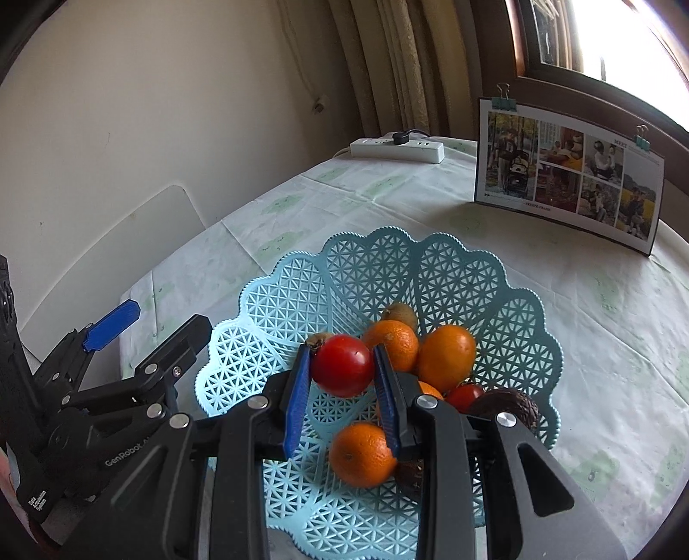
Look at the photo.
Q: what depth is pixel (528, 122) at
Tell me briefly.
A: I'd say 0.218 m.
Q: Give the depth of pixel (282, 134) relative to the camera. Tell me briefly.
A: Close to 0.692 m.
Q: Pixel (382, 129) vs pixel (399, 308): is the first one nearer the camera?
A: no
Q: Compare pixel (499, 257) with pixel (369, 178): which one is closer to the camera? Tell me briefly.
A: Going with pixel (499, 257).
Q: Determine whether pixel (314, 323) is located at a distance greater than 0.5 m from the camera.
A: no
